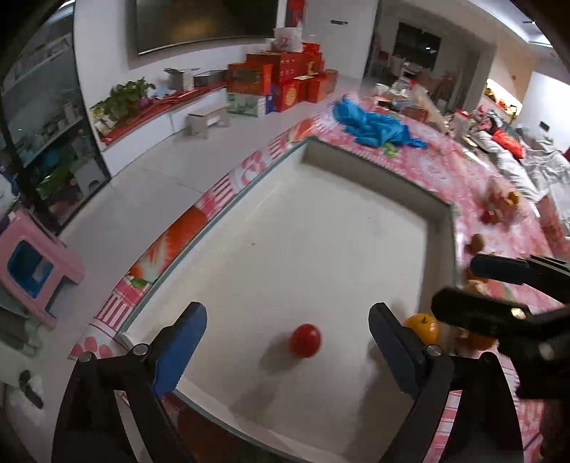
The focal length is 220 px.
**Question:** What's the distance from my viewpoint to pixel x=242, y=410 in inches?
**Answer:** 4.5 inches

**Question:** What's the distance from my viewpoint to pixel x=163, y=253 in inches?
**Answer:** 6.1 inches

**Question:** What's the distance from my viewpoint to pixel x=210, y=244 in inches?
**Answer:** 6.6 inches

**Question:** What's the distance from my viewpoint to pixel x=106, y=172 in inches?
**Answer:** 36.1 inches

